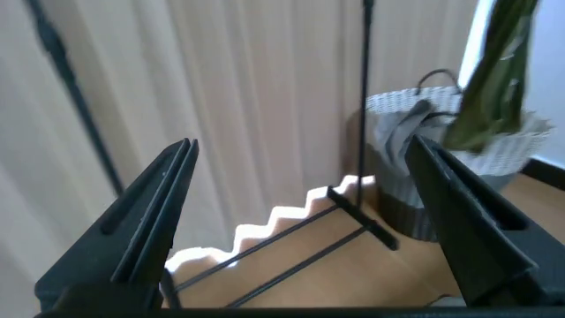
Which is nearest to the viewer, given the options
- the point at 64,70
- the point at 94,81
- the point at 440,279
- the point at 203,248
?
the point at 64,70

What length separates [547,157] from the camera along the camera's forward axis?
123.8 cm

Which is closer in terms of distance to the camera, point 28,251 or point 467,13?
point 28,251

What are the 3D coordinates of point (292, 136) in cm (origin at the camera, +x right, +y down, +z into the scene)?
(4.8, -7.9, 106.4)

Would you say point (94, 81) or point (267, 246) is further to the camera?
point (267, 246)

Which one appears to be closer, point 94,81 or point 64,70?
point 64,70

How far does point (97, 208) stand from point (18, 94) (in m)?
0.37

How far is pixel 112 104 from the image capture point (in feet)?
2.57

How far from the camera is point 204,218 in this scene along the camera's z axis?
39.64 inches

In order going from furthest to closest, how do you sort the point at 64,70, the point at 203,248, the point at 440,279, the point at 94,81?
the point at 203,248 > the point at 440,279 > the point at 94,81 > the point at 64,70

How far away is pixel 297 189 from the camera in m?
1.20

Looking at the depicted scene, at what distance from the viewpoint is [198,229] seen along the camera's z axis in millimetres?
1052

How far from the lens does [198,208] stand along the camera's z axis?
983mm

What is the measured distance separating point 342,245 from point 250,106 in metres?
0.61

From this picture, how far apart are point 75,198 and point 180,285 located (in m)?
0.45

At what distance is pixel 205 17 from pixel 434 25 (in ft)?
3.05

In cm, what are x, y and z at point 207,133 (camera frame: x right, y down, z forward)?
(-22.9, -7.7, 92.5)

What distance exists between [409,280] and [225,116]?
0.79 meters

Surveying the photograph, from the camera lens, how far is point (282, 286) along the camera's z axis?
0.98 m

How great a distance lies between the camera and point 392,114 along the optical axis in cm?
90.0

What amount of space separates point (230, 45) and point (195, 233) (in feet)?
2.19

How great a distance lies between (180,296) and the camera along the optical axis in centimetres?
98.1

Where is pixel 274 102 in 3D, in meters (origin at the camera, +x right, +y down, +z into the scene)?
(-0.018, -0.190, 0.991)
